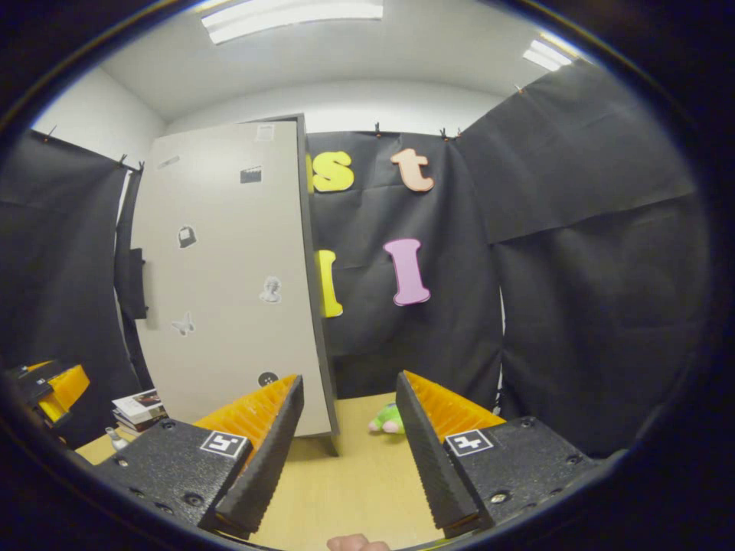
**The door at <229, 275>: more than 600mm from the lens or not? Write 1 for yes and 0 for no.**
0

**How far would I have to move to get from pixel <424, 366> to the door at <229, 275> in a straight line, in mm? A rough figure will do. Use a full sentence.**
Measured point to point, pixel <424, 366> and the door at <229, 275> are 894mm apart.

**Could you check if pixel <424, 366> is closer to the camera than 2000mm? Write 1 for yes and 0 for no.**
1

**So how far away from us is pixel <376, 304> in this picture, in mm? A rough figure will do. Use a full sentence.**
The depth of pixel <376, 304> is 978mm.

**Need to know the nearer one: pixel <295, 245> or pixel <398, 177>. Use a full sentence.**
Pixel <295, 245> and pixel <398, 177> differ in depth, and the closer of them is pixel <295, 245>.

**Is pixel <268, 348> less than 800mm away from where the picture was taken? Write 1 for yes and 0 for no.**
1

